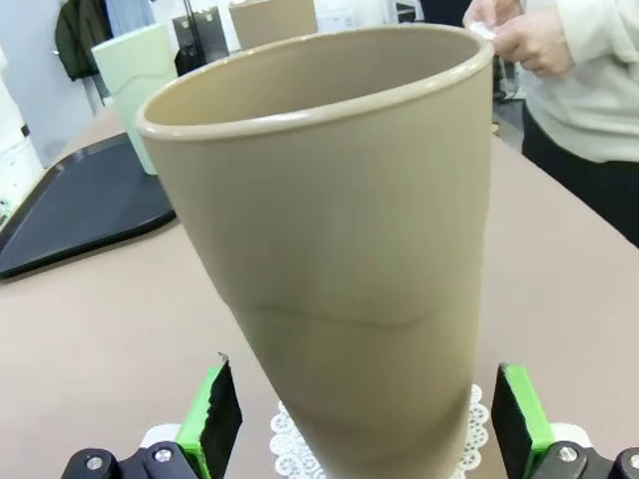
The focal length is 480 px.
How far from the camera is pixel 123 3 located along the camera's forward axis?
3447mm

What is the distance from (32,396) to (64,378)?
2.7 centimetres

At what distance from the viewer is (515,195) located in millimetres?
323

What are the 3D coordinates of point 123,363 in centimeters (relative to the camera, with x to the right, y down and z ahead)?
(-12.0, 7.4, 26.5)

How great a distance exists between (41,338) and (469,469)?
0.30 m

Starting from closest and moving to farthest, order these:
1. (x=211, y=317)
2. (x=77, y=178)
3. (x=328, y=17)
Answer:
(x=211, y=317), (x=77, y=178), (x=328, y=17)

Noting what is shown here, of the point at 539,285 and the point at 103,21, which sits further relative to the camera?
the point at 103,21

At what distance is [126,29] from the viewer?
3555 millimetres

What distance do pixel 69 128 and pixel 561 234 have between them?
15.359ft

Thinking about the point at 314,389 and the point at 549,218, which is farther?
the point at 549,218

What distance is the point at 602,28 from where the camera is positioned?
40.4 centimetres

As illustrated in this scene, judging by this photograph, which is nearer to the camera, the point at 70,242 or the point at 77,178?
the point at 70,242

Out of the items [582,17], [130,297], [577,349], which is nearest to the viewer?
[577,349]

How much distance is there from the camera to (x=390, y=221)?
0.273 feet

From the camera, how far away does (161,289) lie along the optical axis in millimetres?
321

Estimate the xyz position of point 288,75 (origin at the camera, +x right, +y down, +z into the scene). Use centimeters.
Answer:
(-1.0, -4.8, 13.5)

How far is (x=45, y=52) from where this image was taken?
12.000 ft

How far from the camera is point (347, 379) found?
0.11 m

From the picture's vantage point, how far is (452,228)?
3.63 inches

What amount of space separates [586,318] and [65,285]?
377 millimetres

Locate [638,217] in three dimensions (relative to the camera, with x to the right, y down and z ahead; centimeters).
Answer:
(41.1, -3.0, 51.9)

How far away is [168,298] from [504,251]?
22.1cm

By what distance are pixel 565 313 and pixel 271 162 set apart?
20.5cm
